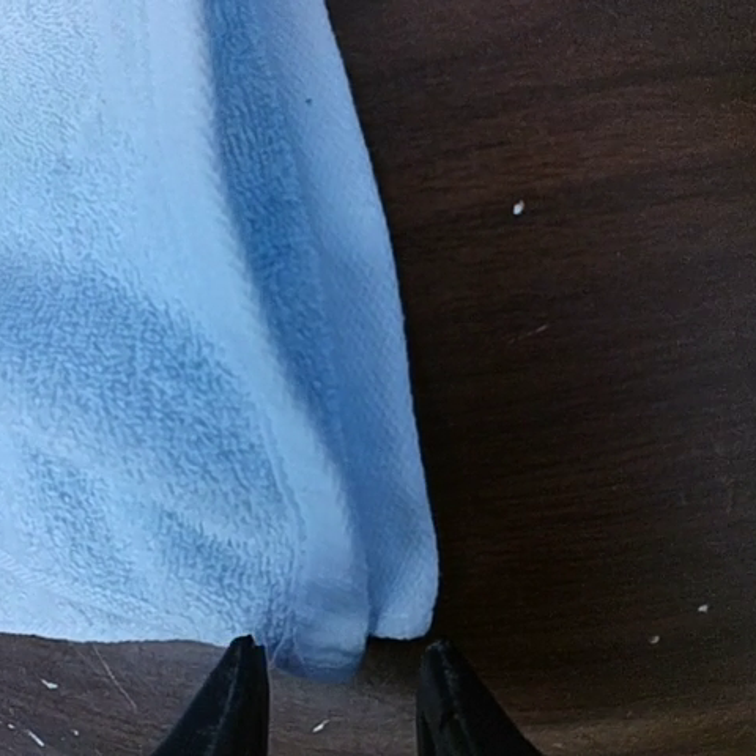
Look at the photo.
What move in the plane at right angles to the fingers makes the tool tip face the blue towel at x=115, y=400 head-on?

44 mm to the left, then 42 mm up

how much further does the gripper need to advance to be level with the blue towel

approx. 26 mm

